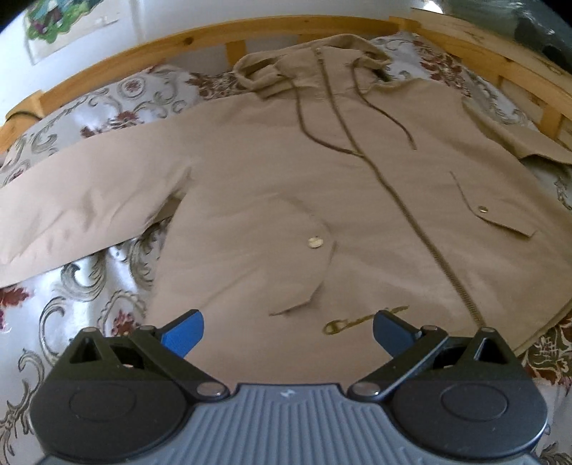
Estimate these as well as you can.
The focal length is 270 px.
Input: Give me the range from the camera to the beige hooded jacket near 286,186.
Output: around 329mm
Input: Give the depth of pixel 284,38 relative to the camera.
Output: around 511mm
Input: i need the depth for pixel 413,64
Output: around 449mm
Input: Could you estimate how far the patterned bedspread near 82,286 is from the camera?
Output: around 214mm
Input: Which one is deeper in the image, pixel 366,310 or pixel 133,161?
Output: pixel 133,161
